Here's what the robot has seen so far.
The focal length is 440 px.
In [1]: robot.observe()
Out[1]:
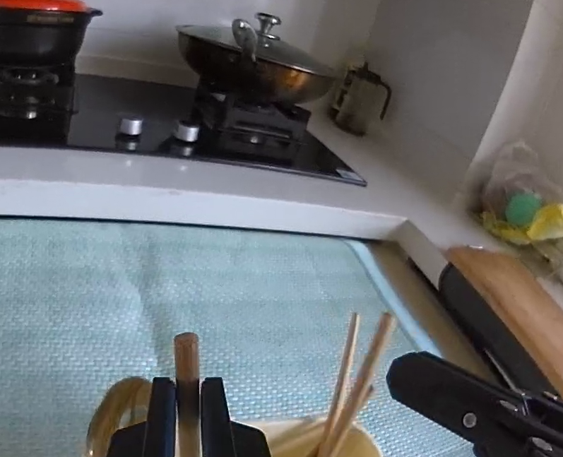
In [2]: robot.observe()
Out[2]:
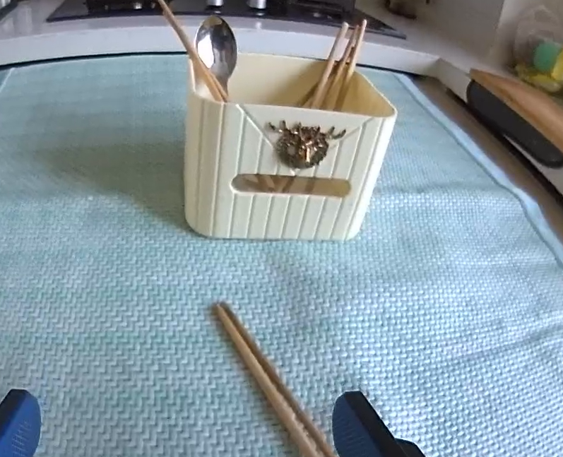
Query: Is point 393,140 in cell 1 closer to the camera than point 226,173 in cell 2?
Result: No
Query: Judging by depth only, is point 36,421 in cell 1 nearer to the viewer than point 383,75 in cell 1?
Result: Yes
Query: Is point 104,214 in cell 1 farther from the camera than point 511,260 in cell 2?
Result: Yes
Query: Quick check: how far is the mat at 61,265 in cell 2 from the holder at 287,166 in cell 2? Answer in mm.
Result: 194mm
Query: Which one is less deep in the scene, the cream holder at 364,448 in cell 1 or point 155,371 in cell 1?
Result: The cream holder at 364,448 in cell 1
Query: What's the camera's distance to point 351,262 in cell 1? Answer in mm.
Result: 643mm
